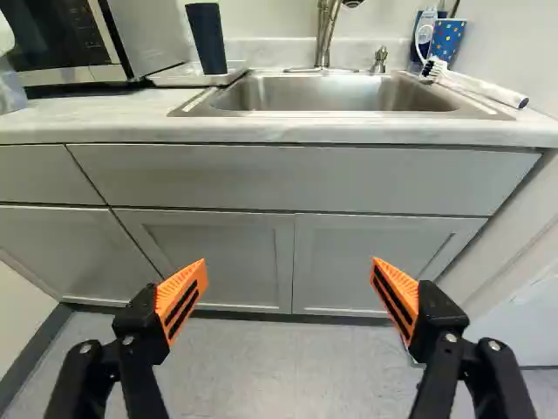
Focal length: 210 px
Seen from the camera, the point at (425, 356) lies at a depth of 4.4 inches.
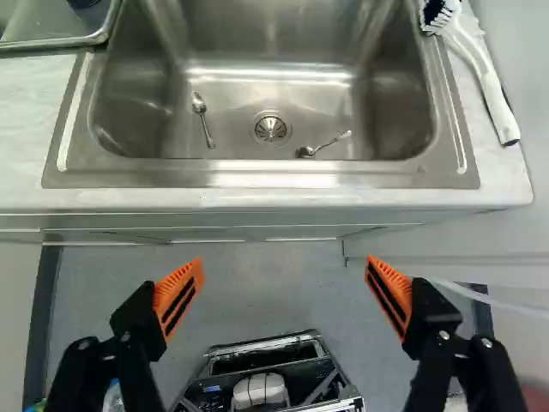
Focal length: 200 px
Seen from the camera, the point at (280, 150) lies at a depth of 20.2 inches.
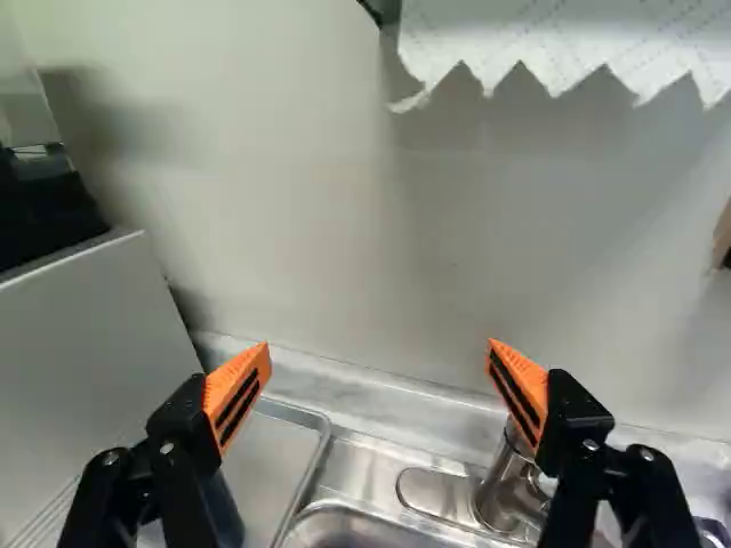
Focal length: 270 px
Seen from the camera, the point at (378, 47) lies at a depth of 9.6 inches.
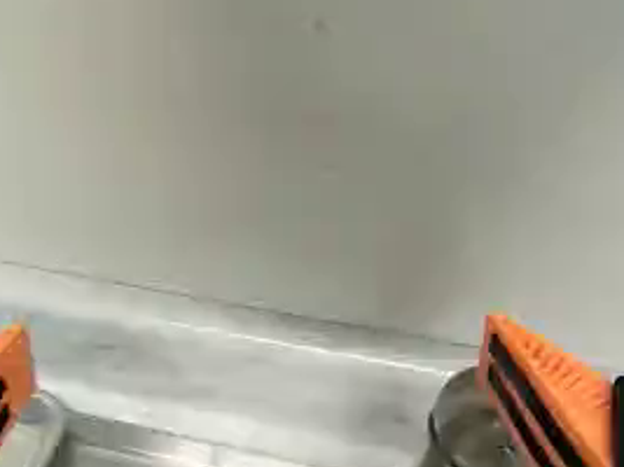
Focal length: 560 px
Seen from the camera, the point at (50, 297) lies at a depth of 15.0 inches.
